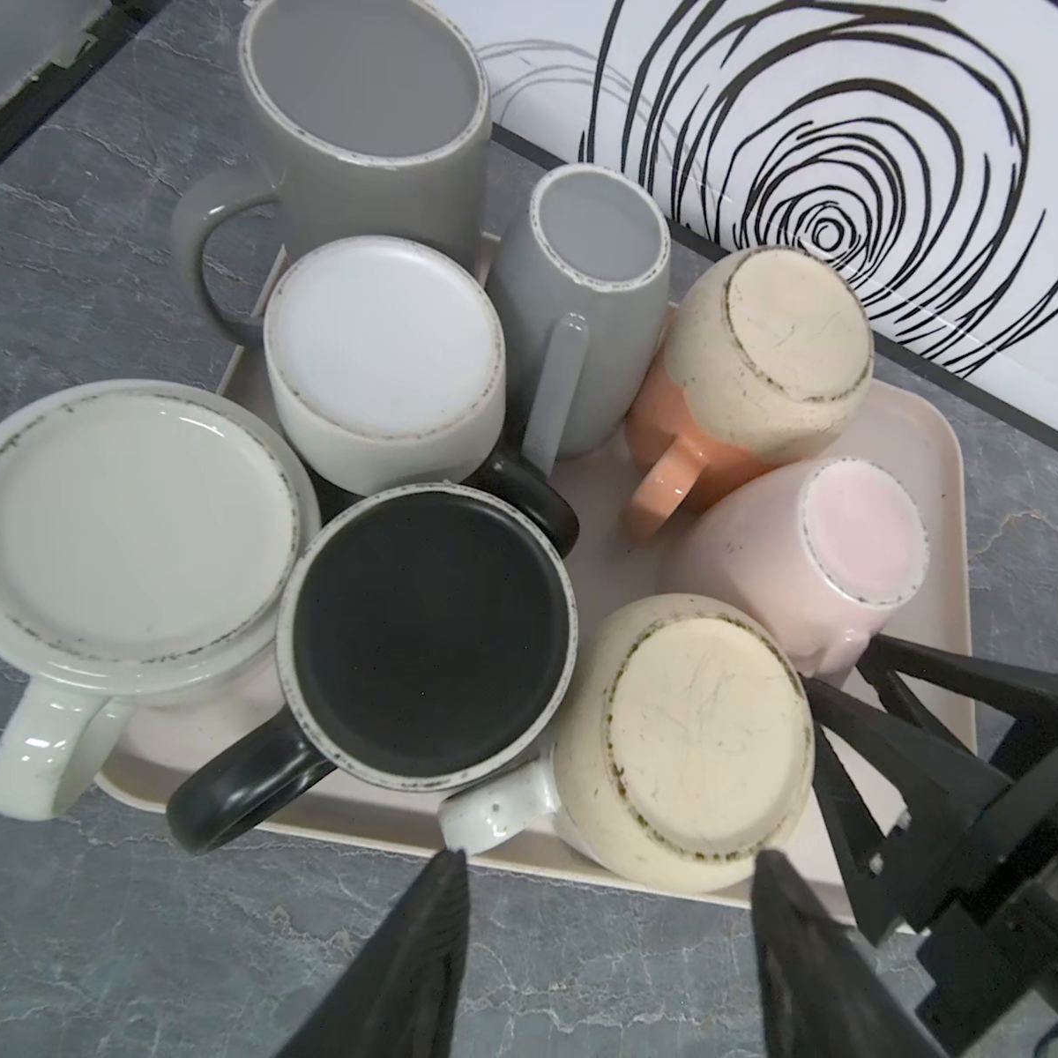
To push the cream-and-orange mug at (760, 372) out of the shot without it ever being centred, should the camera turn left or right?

Left

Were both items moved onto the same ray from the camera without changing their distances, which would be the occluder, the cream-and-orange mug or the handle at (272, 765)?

The handle

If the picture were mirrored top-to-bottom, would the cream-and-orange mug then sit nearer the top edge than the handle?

No

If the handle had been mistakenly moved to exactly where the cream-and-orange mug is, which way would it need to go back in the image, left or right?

Left

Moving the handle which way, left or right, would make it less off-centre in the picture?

Right

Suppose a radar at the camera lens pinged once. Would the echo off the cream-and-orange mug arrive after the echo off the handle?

Yes

